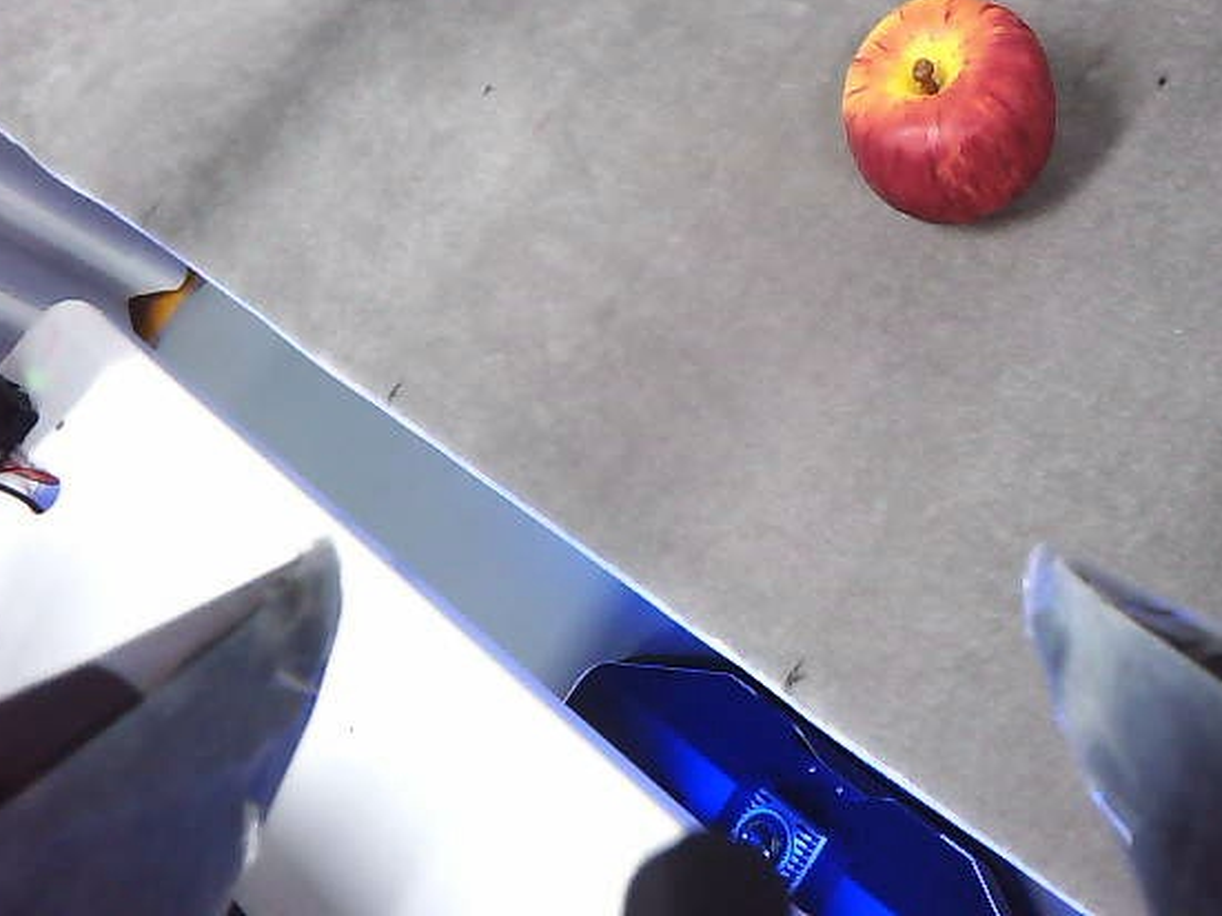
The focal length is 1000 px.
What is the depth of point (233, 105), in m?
0.565
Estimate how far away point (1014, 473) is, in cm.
33.2
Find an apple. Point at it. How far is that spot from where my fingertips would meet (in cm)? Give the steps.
Where the fingertips would meet: pixel (690, 573), depth ≈ 13.4 cm
Apple: pixel (948, 94), depth ≈ 32.3 cm
Ahead = object depth - fingertip depth = 32.3 - 13.4 = 18.9 cm
Right of the fingertips ≈ 8.3 cm
Down from the fingertips ≈ -11.8 cm
Total distance = √(ahead² + right² + down²) = √(18.9² + 8.3² + (-11.8)²) = 23.8 cm
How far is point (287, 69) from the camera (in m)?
0.559
